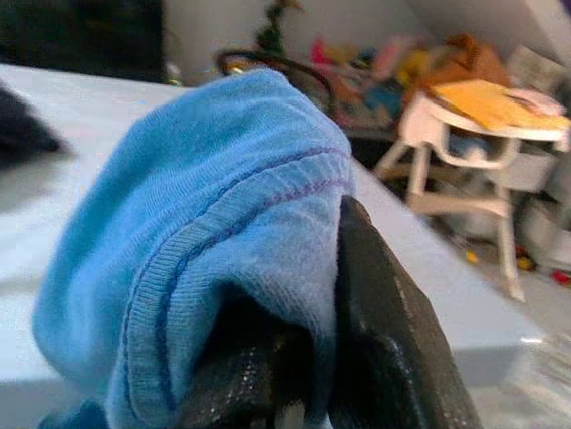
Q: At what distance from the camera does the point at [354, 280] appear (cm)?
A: Roughly 6.3 centimeters
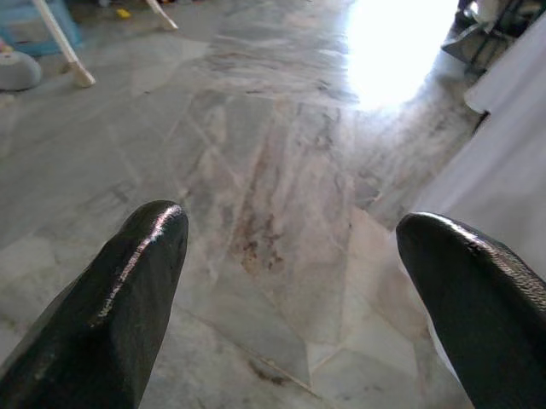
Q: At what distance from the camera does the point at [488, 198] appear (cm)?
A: Roughly 57.9 centimeters
